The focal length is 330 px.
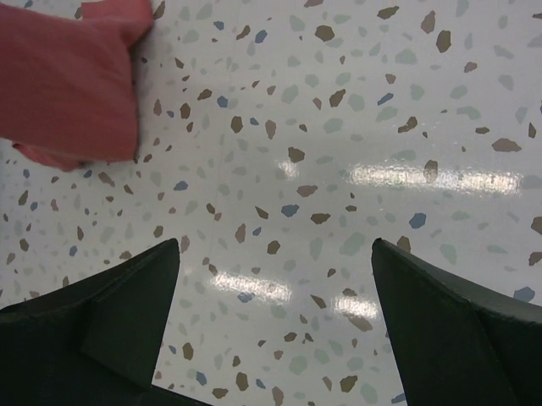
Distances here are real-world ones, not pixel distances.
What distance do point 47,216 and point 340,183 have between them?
0.404 meters

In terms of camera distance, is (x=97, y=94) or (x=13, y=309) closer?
(x=13, y=309)

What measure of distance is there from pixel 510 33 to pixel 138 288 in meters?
0.347

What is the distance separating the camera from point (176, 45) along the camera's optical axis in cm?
39.8

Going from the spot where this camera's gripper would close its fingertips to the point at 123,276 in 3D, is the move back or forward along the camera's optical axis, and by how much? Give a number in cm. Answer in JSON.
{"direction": "back", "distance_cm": 5.1}

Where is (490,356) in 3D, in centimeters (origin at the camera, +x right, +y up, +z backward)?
(4.3, -3.0, -6.7)

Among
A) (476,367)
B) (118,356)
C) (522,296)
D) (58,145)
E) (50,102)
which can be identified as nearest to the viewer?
(476,367)

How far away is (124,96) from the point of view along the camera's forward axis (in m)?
0.392

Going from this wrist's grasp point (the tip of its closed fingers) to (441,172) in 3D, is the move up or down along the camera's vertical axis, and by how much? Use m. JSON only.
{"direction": "up", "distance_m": 0.050}

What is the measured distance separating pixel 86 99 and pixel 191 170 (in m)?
0.131

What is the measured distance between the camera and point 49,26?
0.311 metres

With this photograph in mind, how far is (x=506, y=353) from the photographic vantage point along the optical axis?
6.2 cm

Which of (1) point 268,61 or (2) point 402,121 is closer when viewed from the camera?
(2) point 402,121

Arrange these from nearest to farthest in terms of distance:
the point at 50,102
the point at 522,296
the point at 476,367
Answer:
1. the point at 476,367
2. the point at 522,296
3. the point at 50,102

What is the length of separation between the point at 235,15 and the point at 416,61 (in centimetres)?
20.6

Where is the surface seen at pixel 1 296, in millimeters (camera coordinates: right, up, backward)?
(-405, -129, -482)

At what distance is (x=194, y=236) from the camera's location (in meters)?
0.377

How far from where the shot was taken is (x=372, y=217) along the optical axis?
0.312 metres

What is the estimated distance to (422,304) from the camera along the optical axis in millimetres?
98

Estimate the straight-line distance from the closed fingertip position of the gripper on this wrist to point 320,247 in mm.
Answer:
184

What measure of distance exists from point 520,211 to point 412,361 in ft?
0.768

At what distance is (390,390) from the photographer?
299 mm

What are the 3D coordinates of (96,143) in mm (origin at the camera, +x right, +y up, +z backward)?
(-205, 73, -372)

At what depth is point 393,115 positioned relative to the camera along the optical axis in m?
0.310

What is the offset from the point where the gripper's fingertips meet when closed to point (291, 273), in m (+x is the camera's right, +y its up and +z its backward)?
(0.015, -0.048, -0.187)

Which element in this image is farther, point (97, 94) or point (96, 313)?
point (97, 94)

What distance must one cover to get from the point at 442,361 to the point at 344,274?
0.234 meters
